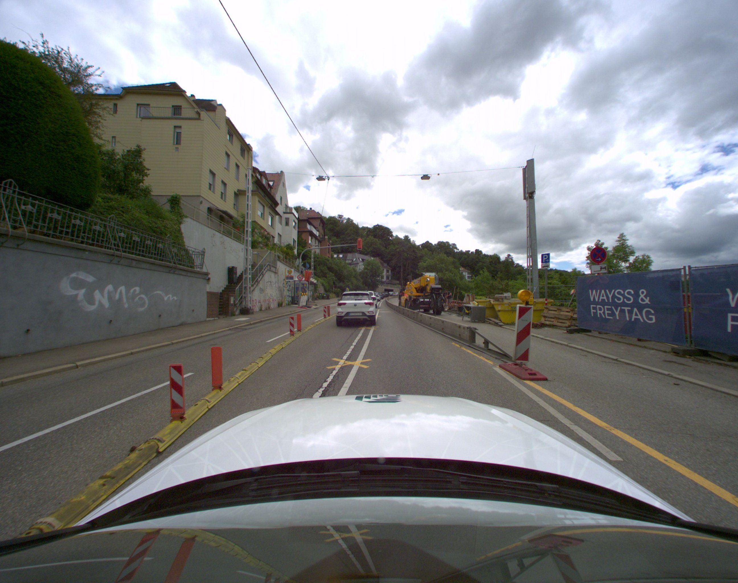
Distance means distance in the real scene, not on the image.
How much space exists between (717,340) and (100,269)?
1576 centimetres

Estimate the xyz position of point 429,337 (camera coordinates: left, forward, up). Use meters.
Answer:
(-1.79, 8.94, -1.52)

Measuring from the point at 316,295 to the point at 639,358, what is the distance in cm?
3815

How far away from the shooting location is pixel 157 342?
8.46 m

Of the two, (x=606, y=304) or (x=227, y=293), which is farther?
(x=227, y=293)

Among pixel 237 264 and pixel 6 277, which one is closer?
pixel 6 277

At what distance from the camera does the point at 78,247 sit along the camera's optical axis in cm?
771

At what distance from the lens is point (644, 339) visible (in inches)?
309

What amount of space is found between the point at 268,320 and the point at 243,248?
8.82 meters

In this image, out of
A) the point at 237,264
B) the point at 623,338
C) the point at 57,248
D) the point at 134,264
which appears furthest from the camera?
the point at 237,264

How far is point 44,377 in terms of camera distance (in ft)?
17.7

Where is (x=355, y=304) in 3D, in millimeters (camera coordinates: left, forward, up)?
(766, 11182, -593)

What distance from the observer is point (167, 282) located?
1116 cm

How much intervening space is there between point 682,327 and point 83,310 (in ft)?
51.5

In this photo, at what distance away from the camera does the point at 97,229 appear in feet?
28.1

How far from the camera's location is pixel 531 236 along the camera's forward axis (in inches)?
630

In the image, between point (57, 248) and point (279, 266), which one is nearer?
point (57, 248)

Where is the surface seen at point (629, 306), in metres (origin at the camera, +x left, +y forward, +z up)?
(-7.10, 7.69, -0.44)

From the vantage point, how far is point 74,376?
5.39 m

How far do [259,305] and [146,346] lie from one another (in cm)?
1235

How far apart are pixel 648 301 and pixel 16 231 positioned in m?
15.5

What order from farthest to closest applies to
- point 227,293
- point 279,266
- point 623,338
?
point 279,266 > point 227,293 > point 623,338

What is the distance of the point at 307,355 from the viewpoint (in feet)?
22.0
